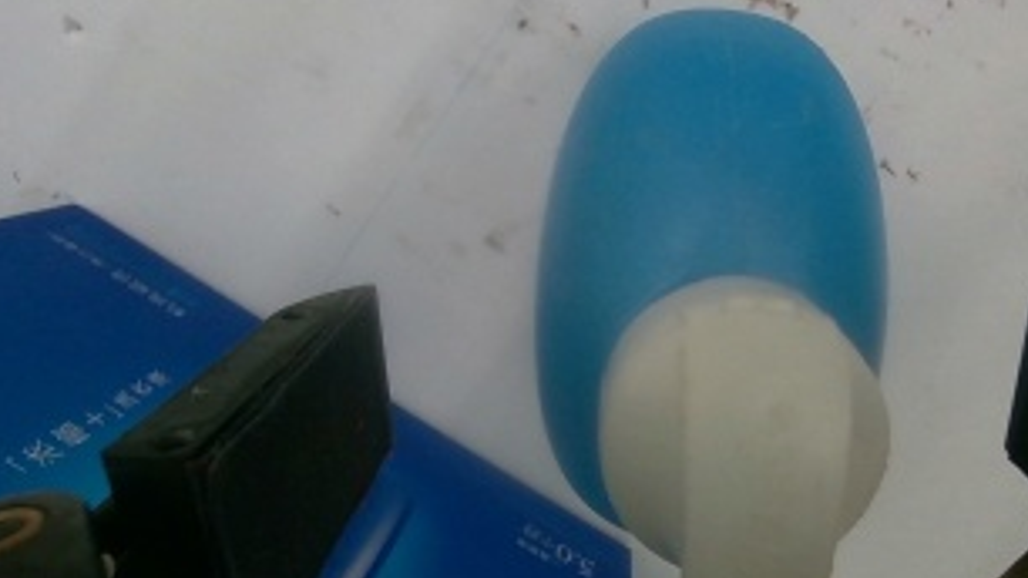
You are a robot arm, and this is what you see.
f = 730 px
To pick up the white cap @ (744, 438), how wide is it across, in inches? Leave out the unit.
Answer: 1.3
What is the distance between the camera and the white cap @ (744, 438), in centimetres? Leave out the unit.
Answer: 7.5
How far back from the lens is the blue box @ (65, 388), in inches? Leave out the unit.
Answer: 7.7
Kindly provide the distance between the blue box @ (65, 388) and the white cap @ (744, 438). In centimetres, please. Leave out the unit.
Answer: 20.3
